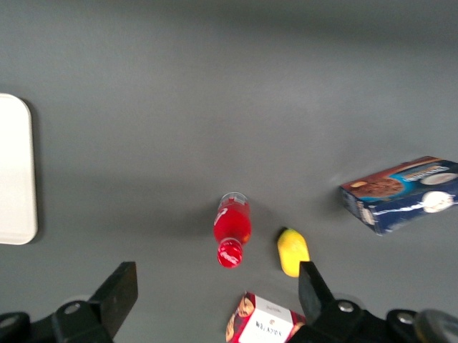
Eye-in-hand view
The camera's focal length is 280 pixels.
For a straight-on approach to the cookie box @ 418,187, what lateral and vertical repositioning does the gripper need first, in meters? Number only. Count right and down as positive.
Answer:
0.263, -0.004
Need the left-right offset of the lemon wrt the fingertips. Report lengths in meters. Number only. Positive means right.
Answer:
0.106
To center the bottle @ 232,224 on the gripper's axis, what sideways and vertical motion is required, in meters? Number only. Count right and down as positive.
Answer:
0.009, 0.040
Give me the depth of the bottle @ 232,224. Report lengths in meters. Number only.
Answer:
0.355
